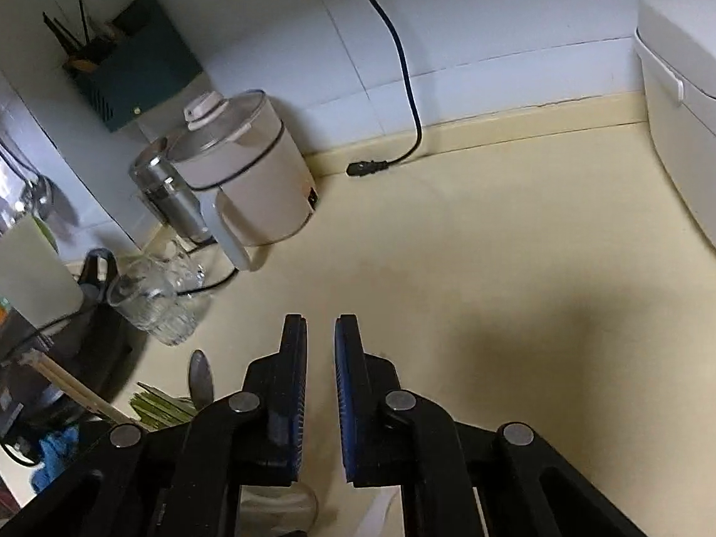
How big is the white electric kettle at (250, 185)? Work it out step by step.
Actual size ≈ 23.4 cm
Edges: (200, 96), (281, 239)
Size in pixels = √((281 - 200)² + (239 - 96)²) = 164 px
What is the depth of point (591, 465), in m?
0.185
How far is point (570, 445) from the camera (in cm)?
20.6
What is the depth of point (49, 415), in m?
0.391
